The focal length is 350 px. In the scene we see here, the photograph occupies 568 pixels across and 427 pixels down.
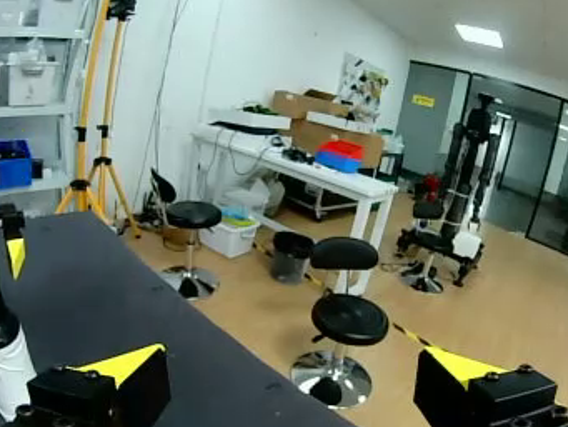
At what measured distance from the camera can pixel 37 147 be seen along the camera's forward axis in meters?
1.879

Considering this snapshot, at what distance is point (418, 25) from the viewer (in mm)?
4037

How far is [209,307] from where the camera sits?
6.151ft

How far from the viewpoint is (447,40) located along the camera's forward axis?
4256mm

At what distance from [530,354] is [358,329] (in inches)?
62.66

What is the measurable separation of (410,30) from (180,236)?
14.031 ft

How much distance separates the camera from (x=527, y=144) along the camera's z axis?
14.264 ft

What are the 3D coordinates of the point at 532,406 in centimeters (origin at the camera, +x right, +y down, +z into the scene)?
(5.9, 4.5, 5.8)

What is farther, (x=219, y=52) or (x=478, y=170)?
(x=478, y=170)

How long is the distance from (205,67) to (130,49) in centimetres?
70.7

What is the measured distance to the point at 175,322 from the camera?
0.512 m

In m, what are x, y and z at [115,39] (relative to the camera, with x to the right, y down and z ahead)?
(-1.011, -1.054, 1.749)

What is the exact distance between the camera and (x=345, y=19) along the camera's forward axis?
12.433 feet

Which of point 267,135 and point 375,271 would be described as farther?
point 375,271

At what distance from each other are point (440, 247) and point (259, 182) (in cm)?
173.6

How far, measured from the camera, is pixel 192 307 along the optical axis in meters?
0.561

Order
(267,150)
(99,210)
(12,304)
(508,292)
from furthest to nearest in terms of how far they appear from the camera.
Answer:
(508,292), (267,150), (99,210), (12,304)

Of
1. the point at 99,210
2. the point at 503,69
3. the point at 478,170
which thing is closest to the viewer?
the point at 99,210

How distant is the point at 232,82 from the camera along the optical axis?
9.729ft

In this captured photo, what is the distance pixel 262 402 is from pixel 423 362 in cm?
35.6

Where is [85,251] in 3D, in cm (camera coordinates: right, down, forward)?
(-41.8, 7.3, 65.2)

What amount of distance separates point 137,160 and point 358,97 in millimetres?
3170

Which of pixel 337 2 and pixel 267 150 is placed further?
pixel 337 2
